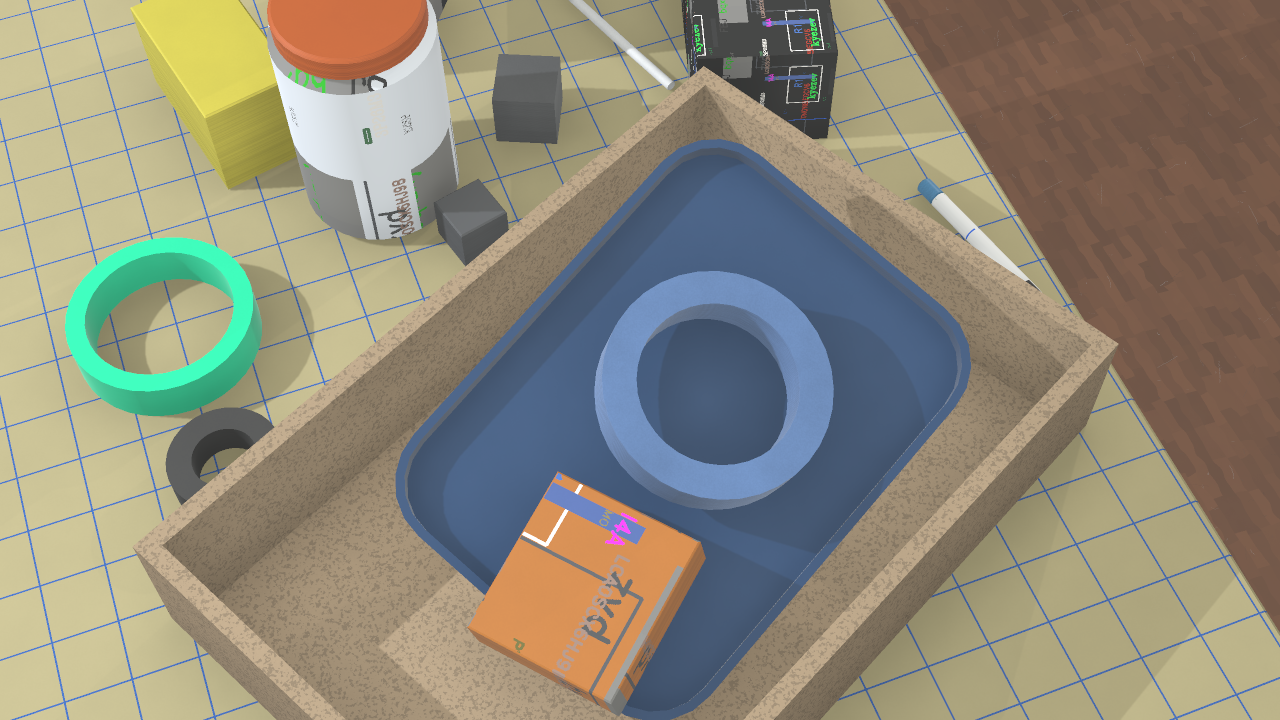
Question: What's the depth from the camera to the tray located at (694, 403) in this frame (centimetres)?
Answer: Around 83.0 centimeters

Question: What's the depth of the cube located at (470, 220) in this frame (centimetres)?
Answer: Around 92.8 centimeters

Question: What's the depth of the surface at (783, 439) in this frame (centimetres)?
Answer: Around 79.6 centimeters

